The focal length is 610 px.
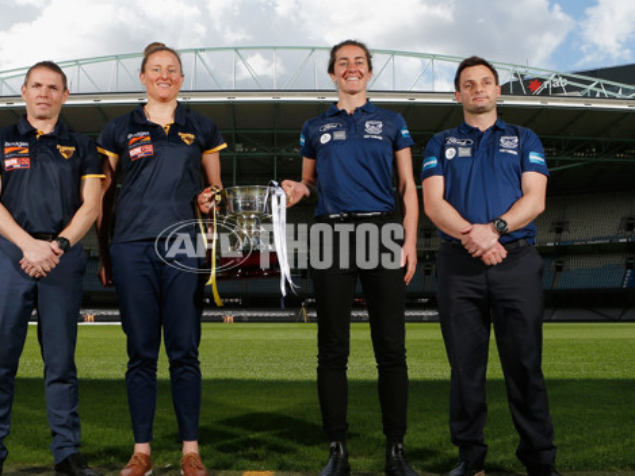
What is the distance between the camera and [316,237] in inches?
128

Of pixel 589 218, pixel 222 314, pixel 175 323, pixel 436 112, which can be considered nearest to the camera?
pixel 175 323

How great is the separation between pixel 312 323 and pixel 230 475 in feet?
87.6

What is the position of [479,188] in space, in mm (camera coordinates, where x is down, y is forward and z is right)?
(-260, 3304, 854)

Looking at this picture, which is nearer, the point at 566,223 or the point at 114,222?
the point at 114,222

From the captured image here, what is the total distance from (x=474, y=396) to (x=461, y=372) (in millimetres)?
137

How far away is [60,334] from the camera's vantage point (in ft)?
10.3

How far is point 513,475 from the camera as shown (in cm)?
326

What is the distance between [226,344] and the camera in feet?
47.7

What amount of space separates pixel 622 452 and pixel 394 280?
1897mm

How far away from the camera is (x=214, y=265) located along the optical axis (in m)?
3.38

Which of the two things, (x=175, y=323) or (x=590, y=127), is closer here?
(x=175, y=323)

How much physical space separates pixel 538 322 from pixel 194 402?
71.9 inches

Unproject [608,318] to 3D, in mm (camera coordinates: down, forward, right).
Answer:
(4565, 35749, 16421)

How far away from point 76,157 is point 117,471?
173cm

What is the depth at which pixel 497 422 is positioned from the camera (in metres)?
4.76

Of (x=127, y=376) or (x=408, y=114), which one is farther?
(x=408, y=114)

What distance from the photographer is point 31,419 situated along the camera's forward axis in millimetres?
4663

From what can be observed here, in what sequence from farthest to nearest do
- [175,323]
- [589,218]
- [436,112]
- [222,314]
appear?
1. [589,218]
2. [222,314]
3. [436,112]
4. [175,323]

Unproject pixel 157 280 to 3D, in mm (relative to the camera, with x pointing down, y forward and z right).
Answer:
(226, 3215, -847)

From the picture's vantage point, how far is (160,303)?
3268mm

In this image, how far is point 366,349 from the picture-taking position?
42.2 feet

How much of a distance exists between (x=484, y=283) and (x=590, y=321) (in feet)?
114
